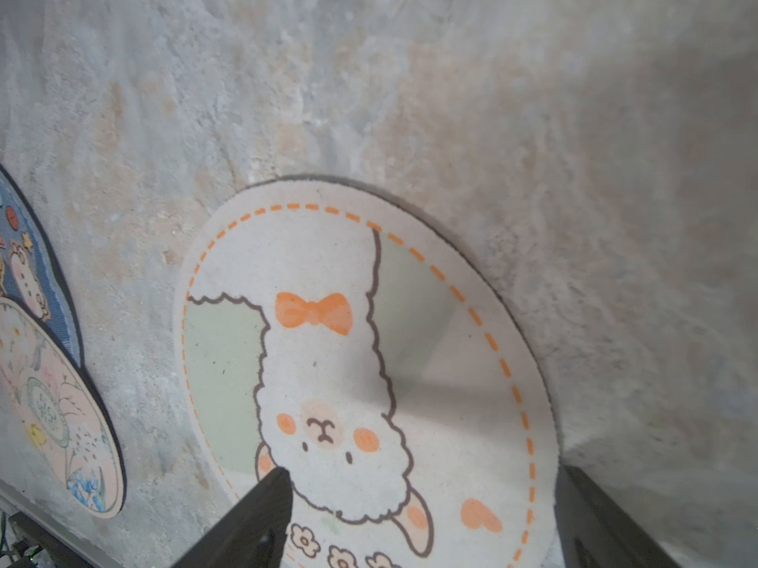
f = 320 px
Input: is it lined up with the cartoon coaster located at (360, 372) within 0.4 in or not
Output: Nope
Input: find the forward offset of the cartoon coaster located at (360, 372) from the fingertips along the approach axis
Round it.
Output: 3 cm
